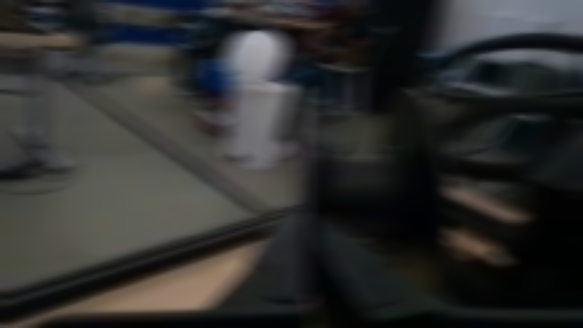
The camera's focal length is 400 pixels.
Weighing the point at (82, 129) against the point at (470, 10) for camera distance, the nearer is the point at (82, 129).
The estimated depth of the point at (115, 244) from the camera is 164 centimetres.
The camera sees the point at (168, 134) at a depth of 306 centimetres.
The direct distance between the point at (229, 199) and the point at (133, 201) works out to 52 centimetres.
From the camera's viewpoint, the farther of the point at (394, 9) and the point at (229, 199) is the point at (394, 9).
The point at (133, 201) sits 200 centimetres from the camera.
